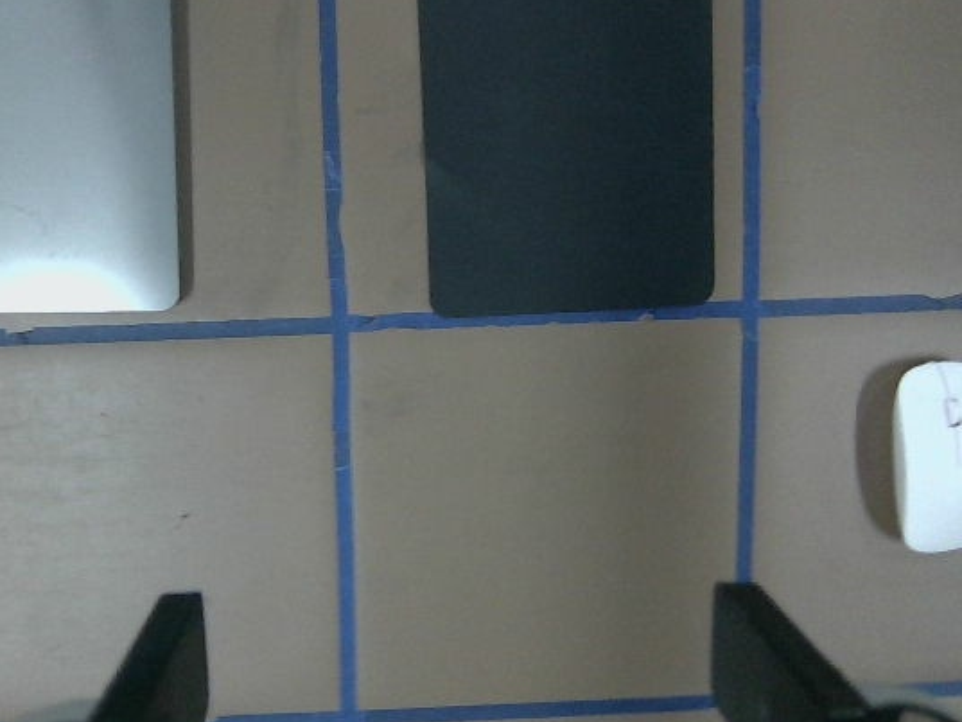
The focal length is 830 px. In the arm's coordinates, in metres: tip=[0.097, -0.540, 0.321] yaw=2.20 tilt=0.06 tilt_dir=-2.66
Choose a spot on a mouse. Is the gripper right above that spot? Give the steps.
Mouse: pixel (928, 399)
Where the gripper would land: (410, 384)
Gap right in the image ≈ 0.303 m
Gap up in the image ≈ -0.015 m
Image right, in the arm's axes = (cos(yaw), sin(yaw)) = (cos(2.20), sin(2.20)) = (-0.589, 0.808)
Image up, in the arm's axes = (-sin(yaw), cos(yaw)) = (-0.808, -0.589)
Move = gap right × image right + gap up × image up = 0.303 × (-0.589, 0.808) + (-0.015) × (-0.808, -0.589) = (-0.166, 0.254) m
Goal = tip + move = (0.097, -0.540) + (-0.166, 0.254) = (-0.069, -0.286) m
Distance to move = √((-0.166)² + 0.254²) = 0.303 m
Lined up (within 0.02 m)? 0.303 ≥ 0.02, so no
